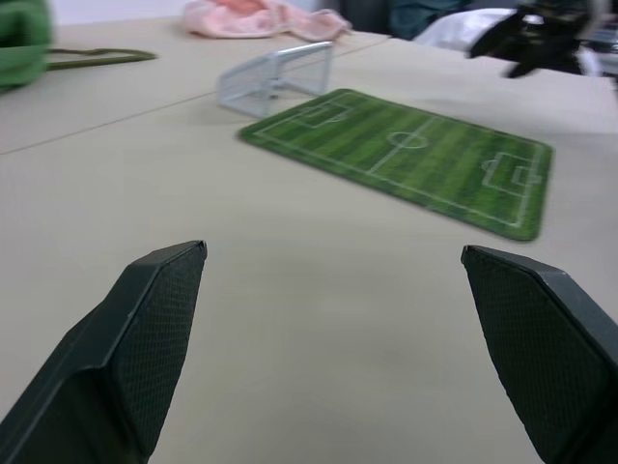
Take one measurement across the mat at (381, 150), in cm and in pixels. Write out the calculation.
True span ≈ 22.7 cm
Edge pixels: (267, 119), (545, 196)
Span in the image = sqrt((545 - 267)^2 + (196 - 119)^2) = 288 px
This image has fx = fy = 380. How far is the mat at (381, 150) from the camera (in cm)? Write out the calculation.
Depth = focal length * true span / span in the image = 380 * 22.7 / 288 = 30.0 cm
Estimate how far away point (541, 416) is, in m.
0.068
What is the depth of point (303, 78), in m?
0.421
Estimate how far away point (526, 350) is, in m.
0.073
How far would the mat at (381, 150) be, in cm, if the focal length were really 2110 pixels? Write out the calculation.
Depth = focal length * true span / span in the image = 2110 * 22.7 / 288 = 166.3 cm
